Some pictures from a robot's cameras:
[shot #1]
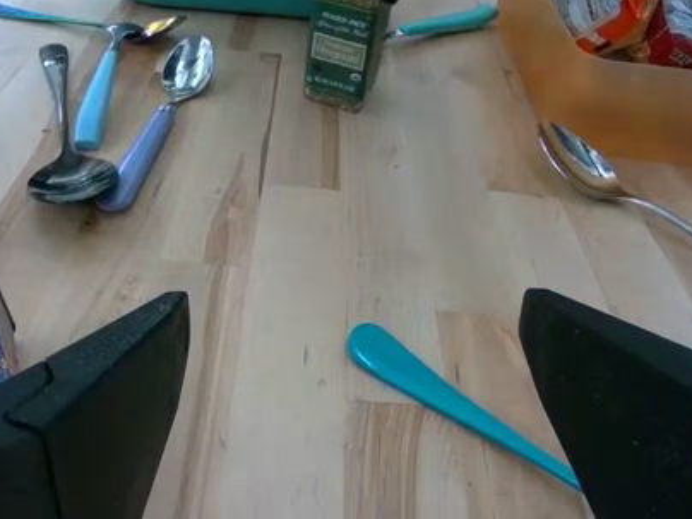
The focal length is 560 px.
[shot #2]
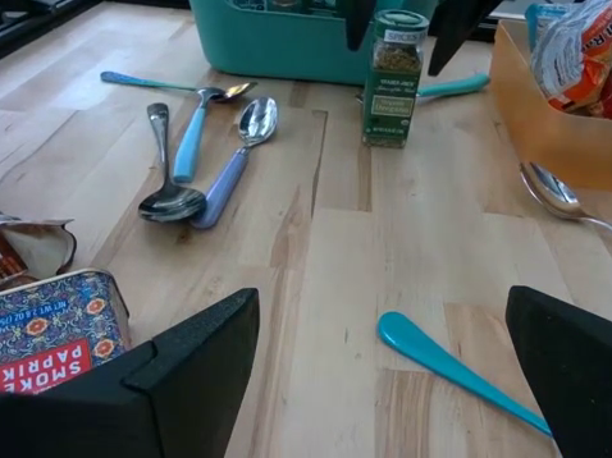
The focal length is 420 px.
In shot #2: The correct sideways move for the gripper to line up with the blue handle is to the right.
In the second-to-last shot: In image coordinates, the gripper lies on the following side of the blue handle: right.
